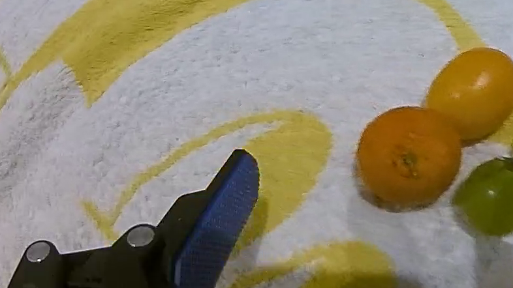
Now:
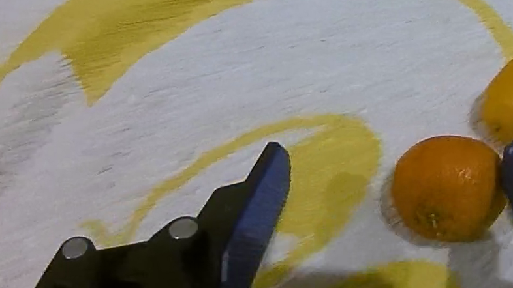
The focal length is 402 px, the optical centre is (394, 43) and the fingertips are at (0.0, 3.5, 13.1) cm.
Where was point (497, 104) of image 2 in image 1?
[439, 97]
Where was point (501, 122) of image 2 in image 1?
[446, 113]
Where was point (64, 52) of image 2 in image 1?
[68, 61]
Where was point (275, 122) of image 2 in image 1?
[243, 117]
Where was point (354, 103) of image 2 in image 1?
[314, 98]
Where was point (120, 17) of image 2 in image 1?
[115, 29]
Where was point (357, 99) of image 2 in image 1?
[317, 94]
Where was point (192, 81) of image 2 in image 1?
[175, 83]
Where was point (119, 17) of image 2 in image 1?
[114, 29]
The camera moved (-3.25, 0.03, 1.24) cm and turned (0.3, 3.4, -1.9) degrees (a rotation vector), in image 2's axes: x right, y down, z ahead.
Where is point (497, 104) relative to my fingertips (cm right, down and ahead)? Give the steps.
In image 1: (439, 97)
Lens distortion: small
Without the rotation = (439, 97) rotated by (-0.3, -3.4, 1.9) degrees = (413, 100)
Parallax in x = 413 - 497 = -84 px
Pixels from centre = 413 - 394 = 19 px
Depth = (focal length · move right - pixels from centre · move ahead) / parallax = (402 · (-3.25) - 19 · 1.24) / (-84) = (-1306.5 - 23.56) / (-84) = -1330.06 / (-84) = 15.8 cm
Right of the camera ≈ 4.2 cm
Down from the camera ≈ 2.5 cm
From the fingertips = (right, down, depth) - fingertips = (4.2, 2.5, 15.8) - (0.0, 3.5, 13.1) = (4.2, -1.0, 2.7) cm
Between the fingers? no
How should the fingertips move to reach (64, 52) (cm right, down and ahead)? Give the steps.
In image 1: (68, 61)
Lens distortion: too large to triangulate
Estimated depth ≈ 14.9 cm
Right of the camera ≈ -16.3 cm
Down from the camera ≈ 0.5 cm
From the fingertips = (right, down, depth) - fingertips = (-16.3, 0.5, 14.9) - (0.0, 3.5, 13.1) = (-16.3, -3.0, 1.8) cm
Between the fingers? no
